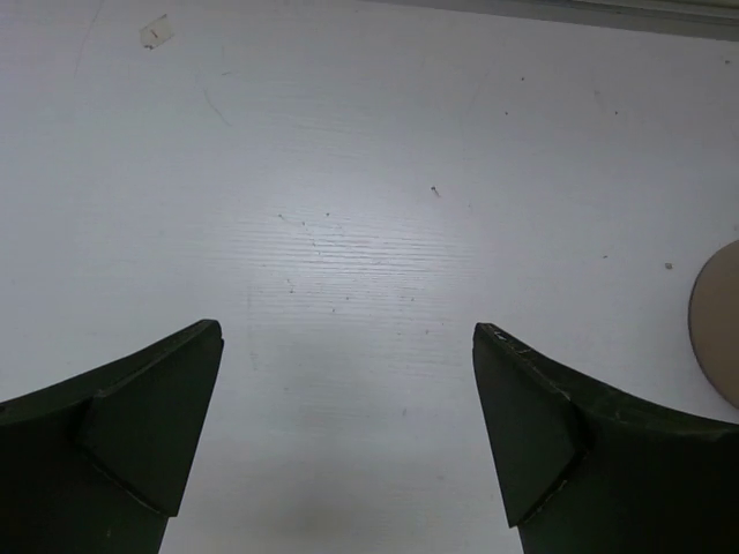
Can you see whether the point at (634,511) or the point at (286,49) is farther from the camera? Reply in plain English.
Looking at the point at (634,511) and the point at (286,49), the one further back is the point at (286,49).

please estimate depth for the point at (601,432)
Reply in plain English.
Looking through the camera, the point at (601,432) is about 6.9 centimetres away.

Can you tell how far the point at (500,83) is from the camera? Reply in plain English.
The depth of the point at (500,83) is 38.2 centimetres.

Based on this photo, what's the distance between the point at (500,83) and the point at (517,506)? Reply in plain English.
As the crow flies, the point at (500,83) to the point at (517,506) is 36.3 centimetres.

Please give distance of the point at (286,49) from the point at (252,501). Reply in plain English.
The vector from the point at (286,49) to the point at (252,501) has a length of 35.5 centimetres.

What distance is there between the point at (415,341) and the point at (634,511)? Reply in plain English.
The distance from the point at (415,341) to the point at (634,511) is 28.5 centimetres.

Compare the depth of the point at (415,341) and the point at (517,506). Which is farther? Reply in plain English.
Of the point at (415,341) and the point at (517,506), the more distant from the viewpoint is the point at (415,341).

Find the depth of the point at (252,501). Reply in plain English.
From the lens, the point at (252,501) is about 32.3 centimetres away.

